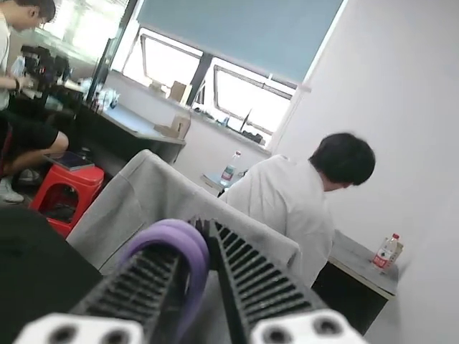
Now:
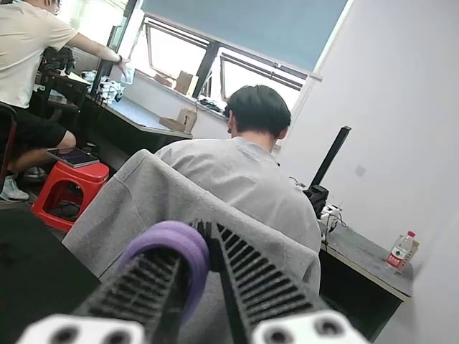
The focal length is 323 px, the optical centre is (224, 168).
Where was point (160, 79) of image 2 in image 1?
[154, 88]
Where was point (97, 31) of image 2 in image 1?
[94, 42]
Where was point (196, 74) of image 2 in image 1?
[189, 84]
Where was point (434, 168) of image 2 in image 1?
[417, 173]
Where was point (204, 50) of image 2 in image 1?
[197, 60]
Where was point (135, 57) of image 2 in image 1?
[130, 66]
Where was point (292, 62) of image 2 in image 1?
[283, 73]
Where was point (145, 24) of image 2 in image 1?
[140, 36]
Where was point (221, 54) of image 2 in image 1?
[215, 65]
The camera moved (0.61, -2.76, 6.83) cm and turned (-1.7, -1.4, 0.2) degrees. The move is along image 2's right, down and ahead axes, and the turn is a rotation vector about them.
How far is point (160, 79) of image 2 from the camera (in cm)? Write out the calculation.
Match in image 1: (154, 88)
Lens distortion: small
Corrected for the turn = (154, 88) rotated by (1.7, 1.4, -0.2) degrees = (161, 78)
Disparity in x = 161 - 160 = 1 px, too small to triangulate
Depth by eye ≈ 307.0 cm
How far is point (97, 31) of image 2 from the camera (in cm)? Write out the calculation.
Match in image 1: (94, 42)
Lens distortion: small
Corrected for the turn = (94, 42) rotated by (1.7, 1.4, -0.2) degrees = (101, 33)
Disparity in x = 101 - 97 = 4 px, too small to triangulate
Depth by eye ≈ 305.5 cm
